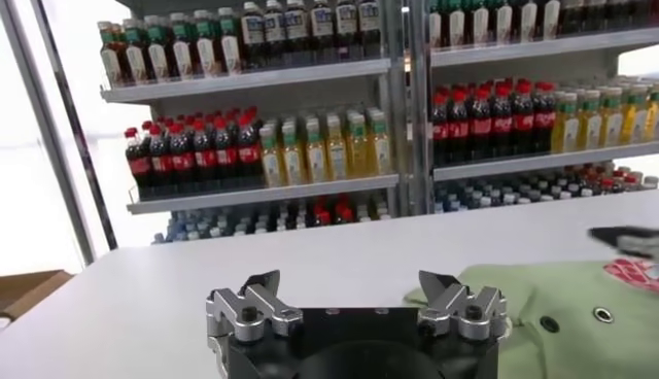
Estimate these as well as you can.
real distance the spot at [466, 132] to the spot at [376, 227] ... 27in
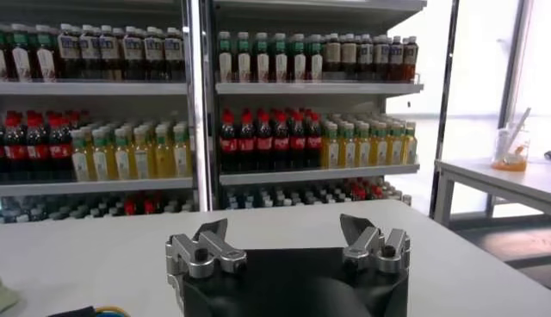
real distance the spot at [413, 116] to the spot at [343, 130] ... 34in
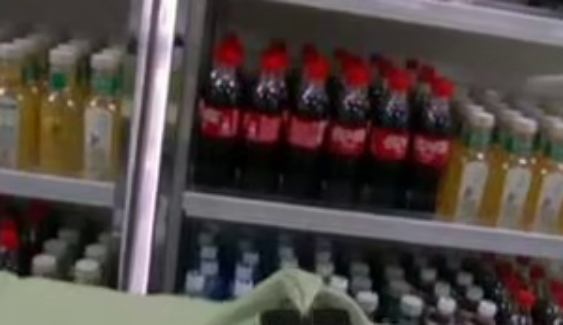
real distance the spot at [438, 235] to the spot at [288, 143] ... 11in
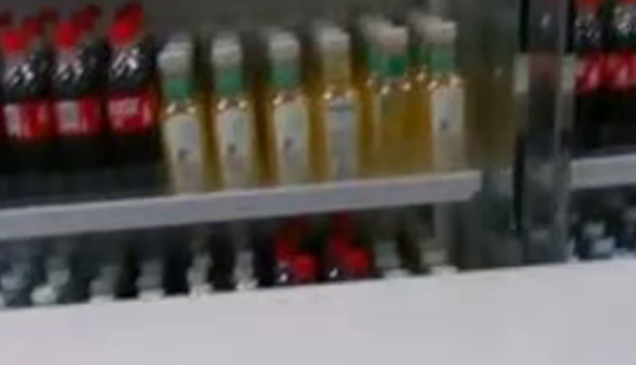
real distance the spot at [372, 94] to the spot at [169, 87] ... 11in
